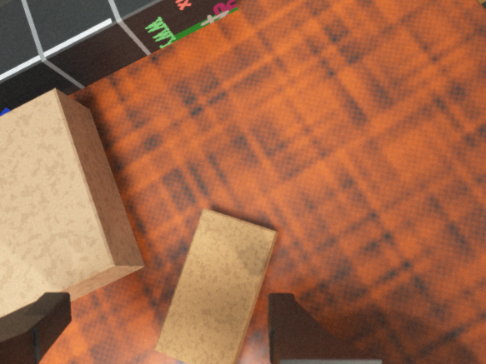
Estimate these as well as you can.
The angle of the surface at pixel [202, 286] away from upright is 90 degrees.
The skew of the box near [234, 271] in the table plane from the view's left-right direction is 71 degrees.
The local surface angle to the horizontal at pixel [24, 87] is 90 degrees.
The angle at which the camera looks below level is 74 degrees.
